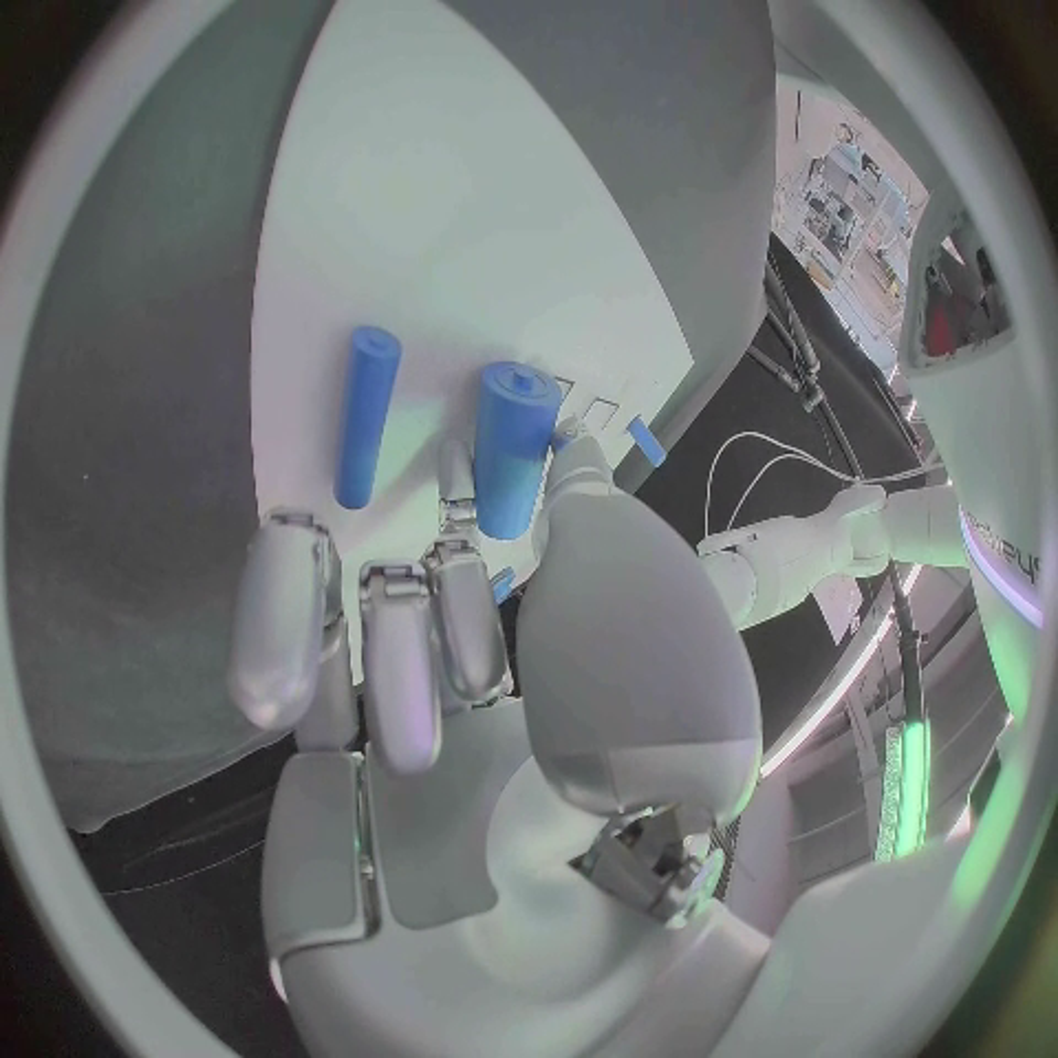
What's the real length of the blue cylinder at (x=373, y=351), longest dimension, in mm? approximately 48 millimeters
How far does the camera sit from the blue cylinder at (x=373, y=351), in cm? approximately 6.5 centimeters
